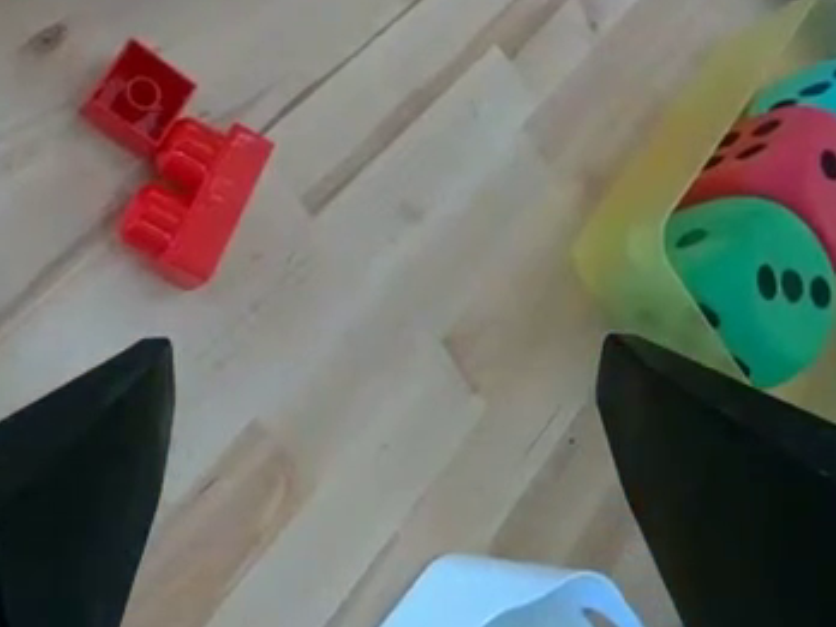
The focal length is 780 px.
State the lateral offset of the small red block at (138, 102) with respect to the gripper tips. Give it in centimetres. Left: 8 cm.
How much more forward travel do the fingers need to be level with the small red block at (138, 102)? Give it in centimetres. 21 cm.
